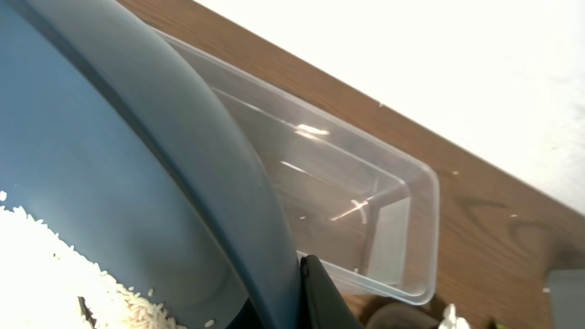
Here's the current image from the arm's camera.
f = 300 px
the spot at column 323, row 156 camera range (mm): 329
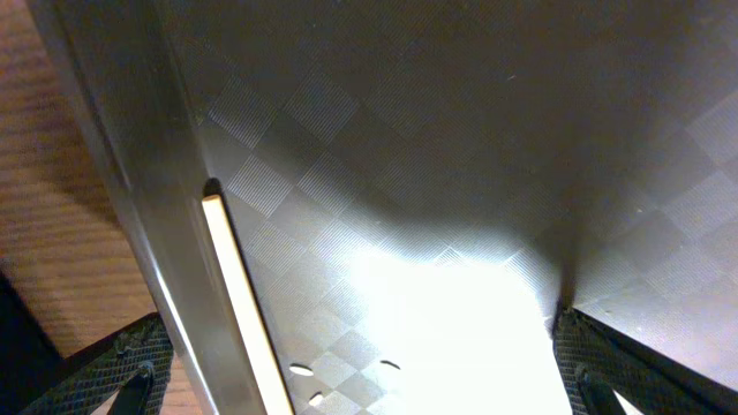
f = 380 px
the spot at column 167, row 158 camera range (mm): 79
